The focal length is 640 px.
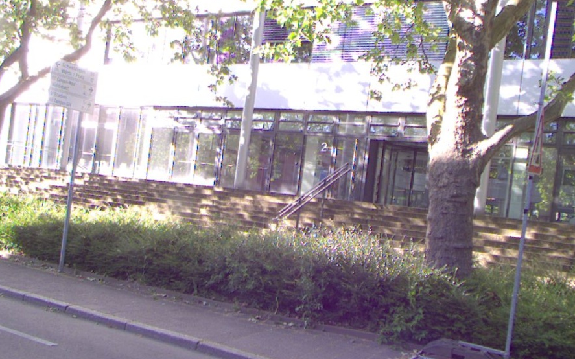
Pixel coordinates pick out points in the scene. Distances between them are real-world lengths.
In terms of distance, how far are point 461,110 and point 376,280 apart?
2.49 meters

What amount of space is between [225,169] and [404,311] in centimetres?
2459

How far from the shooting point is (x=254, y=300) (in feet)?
30.6

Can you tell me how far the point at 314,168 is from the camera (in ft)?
80.7

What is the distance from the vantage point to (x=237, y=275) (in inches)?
366

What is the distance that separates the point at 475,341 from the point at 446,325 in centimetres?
39

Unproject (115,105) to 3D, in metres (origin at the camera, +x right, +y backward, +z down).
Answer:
(-7.79, -28.68, -3.20)

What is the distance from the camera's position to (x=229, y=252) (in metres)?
9.65

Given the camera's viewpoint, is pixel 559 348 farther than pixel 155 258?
No

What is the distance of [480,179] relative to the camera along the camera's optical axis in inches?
349

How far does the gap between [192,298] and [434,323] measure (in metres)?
3.71

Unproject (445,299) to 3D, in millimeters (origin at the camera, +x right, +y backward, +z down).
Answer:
(2010, -8203, 1477)

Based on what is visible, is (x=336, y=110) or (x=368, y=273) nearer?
(x=368, y=273)

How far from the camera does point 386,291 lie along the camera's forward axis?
8.56 m

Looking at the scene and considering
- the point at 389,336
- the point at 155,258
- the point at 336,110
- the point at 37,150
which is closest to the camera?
the point at 389,336

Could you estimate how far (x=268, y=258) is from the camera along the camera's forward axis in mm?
9812

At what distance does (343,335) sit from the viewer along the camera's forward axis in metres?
8.53

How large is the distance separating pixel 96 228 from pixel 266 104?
13.8 m

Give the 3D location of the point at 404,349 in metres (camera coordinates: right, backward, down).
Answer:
(1.47, -8.10, 2.08)

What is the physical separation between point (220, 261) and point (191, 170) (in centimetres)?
1698

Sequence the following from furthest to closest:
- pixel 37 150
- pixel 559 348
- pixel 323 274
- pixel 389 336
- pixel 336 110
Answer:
pixel 37 150 > pixel 336 110 > pixel 323 274 > pixel 389 336 > pixel 559 348

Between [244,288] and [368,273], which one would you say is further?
[244,288]

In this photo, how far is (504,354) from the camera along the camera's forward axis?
23.8 ft
